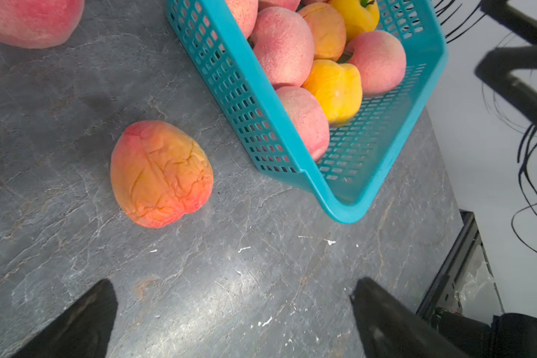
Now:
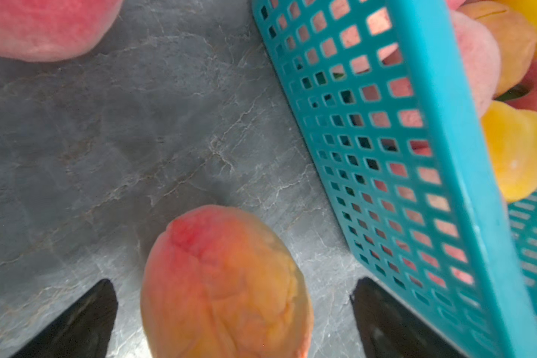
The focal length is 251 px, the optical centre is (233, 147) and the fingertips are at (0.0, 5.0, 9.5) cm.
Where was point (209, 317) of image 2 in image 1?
[147, 160]
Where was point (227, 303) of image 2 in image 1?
[155, 152]
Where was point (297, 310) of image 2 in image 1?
[197, 161]
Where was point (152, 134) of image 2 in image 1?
[108, 95]
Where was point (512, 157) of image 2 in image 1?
[335, 89]
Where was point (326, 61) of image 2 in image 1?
[204, 38]
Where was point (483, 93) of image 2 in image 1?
[300, 50]
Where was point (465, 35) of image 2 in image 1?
[285, 19]
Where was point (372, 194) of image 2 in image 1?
[259, 121]
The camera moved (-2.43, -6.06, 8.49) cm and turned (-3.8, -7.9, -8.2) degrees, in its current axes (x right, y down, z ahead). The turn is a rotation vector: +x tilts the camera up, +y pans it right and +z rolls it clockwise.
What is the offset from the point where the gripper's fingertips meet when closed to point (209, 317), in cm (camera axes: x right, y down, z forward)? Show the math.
In image 1: (147, 160)
Lens distortion: small
With the camera's turn undone = (147, 160) rotated by (3.8, 7.9, 8.2) degrees = (184, 134)
Parallax in y = 134 - 317 = -183 px
Pixels from centre = 134 - 147 = -13 px
Depth = (focal length * move down - pixels from centre * move ahead) / parallax = (251 * (-6.06) - (-13) * 8.49) / (-183) = (-1521.06 - (-110.37)) / (-183) = -1410.69 / (-183) = 7.7 cm
Right of the camera: about -0.7 cm
Down from the camera: about 4.9 cm
Offset = (right, down, depth) - fingertips = (-0.7, 4.9, 7.7) - (0.0, 5.0, 9.5) = (-0.7, -0.1, -1.8) cm
Is that point where the fingertips would close? yes
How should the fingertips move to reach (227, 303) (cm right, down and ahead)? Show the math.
In image 1: (155, 152)
Lens distortion: small
With the camera's turn undone = (155, 152) rotated by (3.8, 7.9, 8.2) degrees = (193, 127)
Parallax in y = 127 - 303 = -176 px
Pixels from centre = 127 - 147 = -20 px
Depth = (focal length * move down - pixels from centre * move ahead) / parallax = (251 * (-6.06) - (-20) * 8.49) / (-176) = (-1521.06 - (-169.8)) / (-176) = -1351.26 / (-176) = 7.7 cm
Right of the camera: about -0.2 cm
Down from the camera: about 4.5 cm
Offset = (right, down, depth) - fingertips = (-0.2, 4.5, 7.7) - (0.0, 5.0, 9.5) = (-0.2, -0.5, -1.8) cm
Is that point where the fingertips would close? maybe
